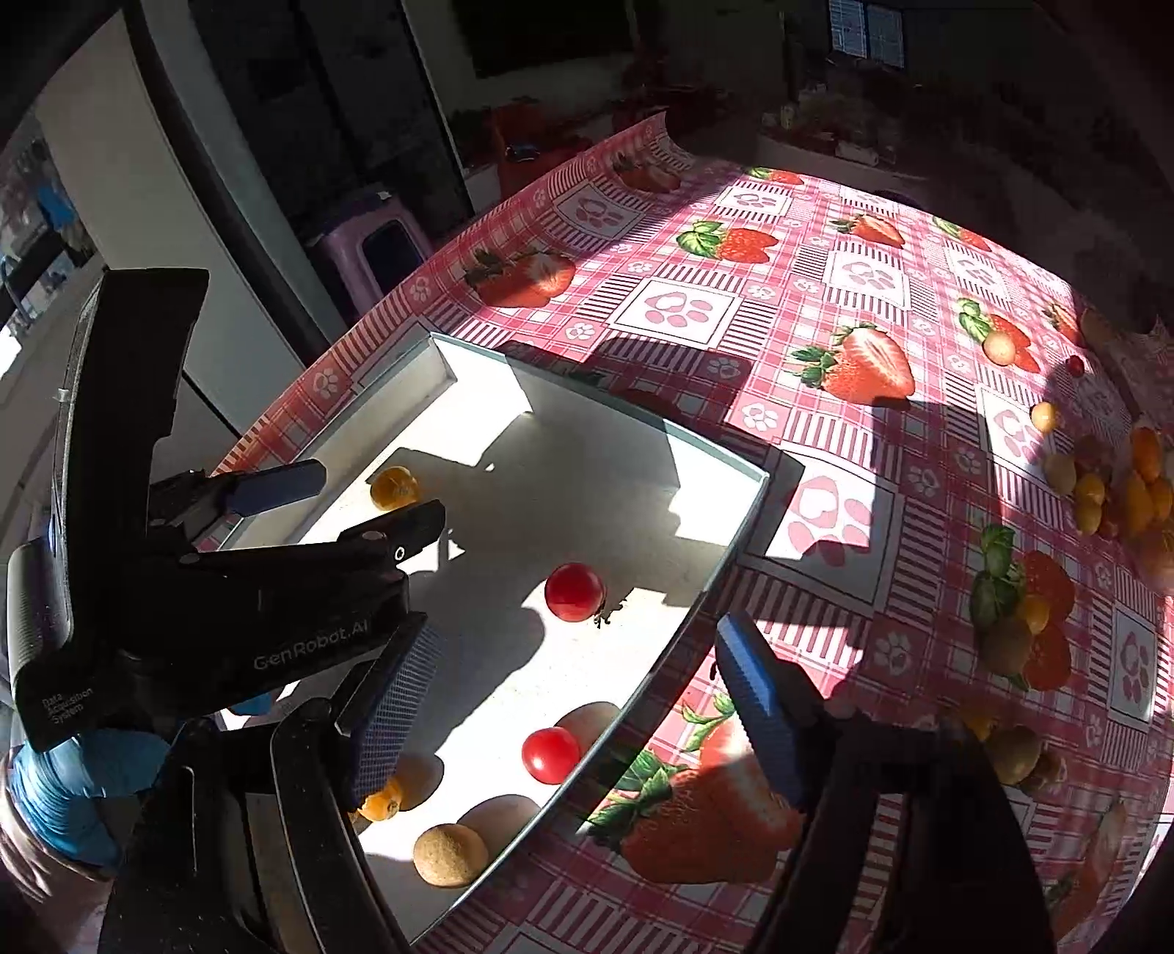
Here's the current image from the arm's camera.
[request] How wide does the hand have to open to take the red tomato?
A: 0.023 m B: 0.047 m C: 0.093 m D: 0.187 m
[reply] A
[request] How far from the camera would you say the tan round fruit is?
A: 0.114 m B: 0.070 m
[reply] A
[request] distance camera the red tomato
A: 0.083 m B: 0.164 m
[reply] B
